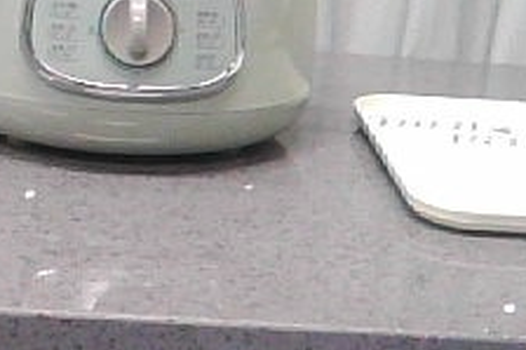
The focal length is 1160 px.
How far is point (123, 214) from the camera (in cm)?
59.0
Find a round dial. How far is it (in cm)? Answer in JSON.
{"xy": [137, 29], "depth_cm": 60.8}
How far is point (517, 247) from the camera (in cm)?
59.2
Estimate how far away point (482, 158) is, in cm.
74.0
